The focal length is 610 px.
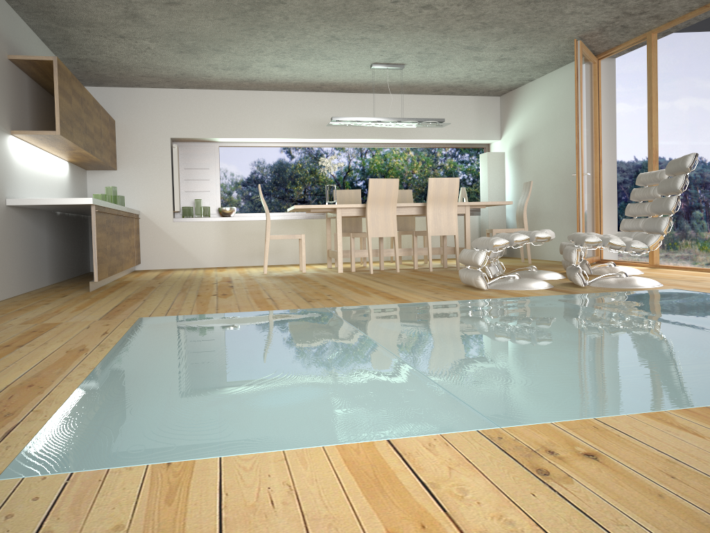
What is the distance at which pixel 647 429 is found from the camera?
1.45m

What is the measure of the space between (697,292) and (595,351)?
2285 mm

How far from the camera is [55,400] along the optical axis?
183cm

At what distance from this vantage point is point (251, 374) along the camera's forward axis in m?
2.10

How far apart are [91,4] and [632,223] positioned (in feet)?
17.3

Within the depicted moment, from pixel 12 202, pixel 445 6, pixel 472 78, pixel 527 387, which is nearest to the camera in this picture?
pixel 527 387

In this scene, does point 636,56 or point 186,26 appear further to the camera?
point 636,56

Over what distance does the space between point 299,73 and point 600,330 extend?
5836 mm

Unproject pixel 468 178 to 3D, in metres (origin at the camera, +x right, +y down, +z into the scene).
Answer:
(1.81, -1.11, 9.79)

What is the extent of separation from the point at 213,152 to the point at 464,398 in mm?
7703

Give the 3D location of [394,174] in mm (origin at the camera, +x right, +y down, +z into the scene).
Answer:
(618, -1138, 9521)

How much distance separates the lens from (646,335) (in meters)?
2.63

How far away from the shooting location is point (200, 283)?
590cm

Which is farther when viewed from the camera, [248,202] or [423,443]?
[248,202]

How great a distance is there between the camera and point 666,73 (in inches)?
243

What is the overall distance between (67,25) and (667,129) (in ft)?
19.4

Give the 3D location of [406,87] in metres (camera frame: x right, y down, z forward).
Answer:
(0.73, -2.26, 8.66)

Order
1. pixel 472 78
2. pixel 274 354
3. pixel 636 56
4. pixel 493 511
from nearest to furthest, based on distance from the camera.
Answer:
pixel 493 511 → pixel 274 354 → pixel 472 78 → pixel 636 56

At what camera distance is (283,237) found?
6991 mm

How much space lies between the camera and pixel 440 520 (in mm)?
1026

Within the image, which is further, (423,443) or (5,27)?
(5,27)

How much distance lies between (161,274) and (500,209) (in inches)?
190

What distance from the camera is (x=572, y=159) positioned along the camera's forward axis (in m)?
7.57
